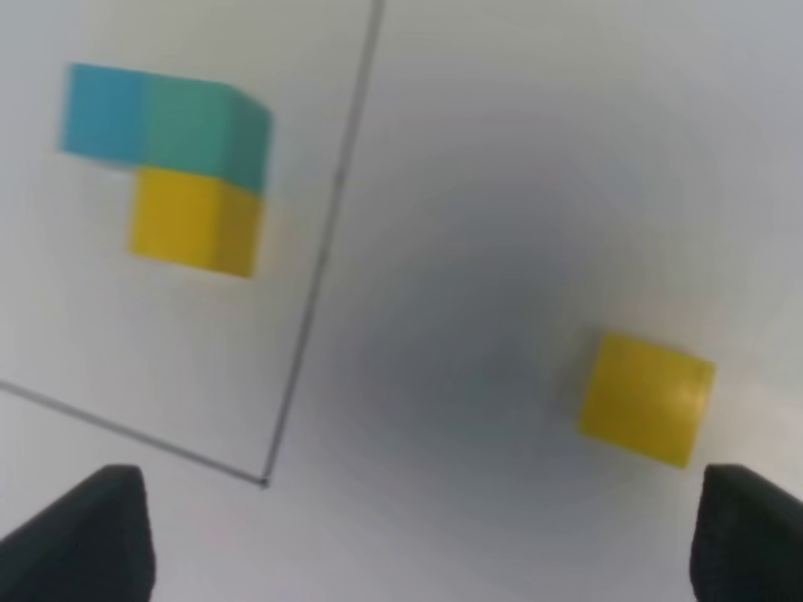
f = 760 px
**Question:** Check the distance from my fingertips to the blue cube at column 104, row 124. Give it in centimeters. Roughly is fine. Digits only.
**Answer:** 25

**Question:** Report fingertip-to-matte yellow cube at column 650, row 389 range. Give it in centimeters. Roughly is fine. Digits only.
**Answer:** 17

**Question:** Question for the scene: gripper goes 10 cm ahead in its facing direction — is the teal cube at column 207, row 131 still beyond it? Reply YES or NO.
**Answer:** YES

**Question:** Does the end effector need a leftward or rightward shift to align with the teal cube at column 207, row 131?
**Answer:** left

